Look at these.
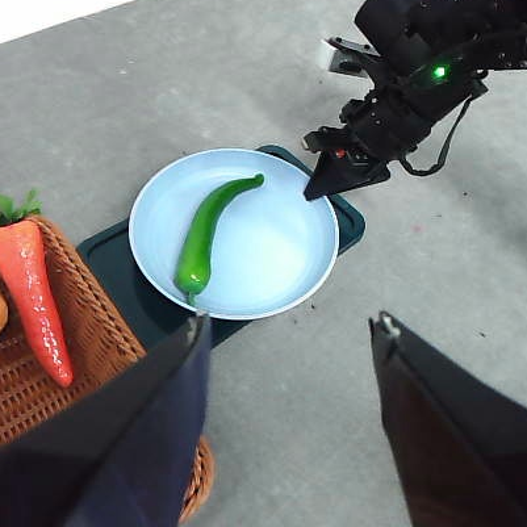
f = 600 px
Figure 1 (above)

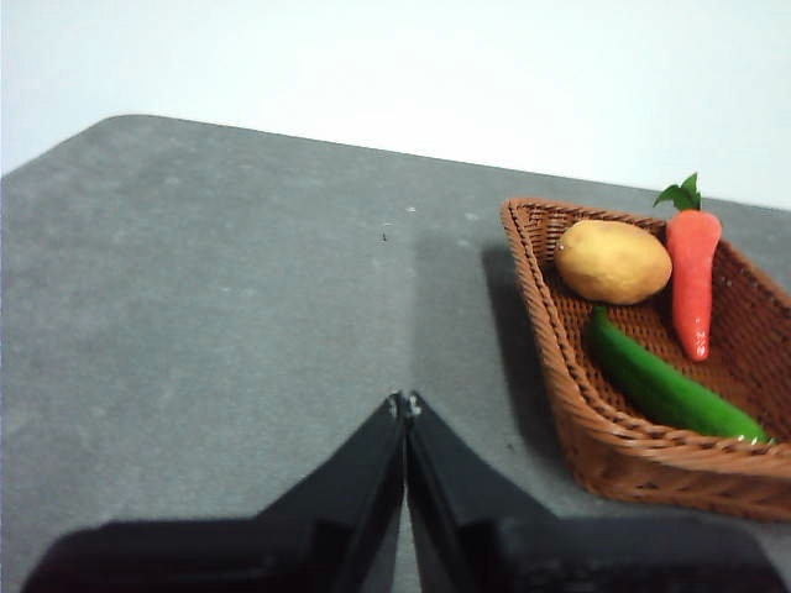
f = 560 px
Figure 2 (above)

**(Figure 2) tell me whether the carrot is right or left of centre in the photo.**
right

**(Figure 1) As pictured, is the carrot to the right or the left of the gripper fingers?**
left

